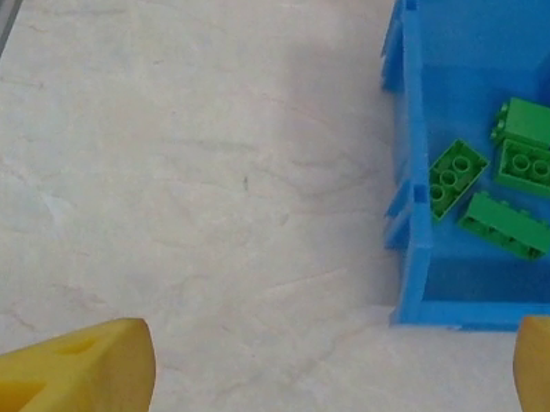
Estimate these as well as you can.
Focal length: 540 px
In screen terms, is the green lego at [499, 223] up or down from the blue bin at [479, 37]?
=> down
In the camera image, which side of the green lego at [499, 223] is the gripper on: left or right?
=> left
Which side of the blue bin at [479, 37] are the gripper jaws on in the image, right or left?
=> left
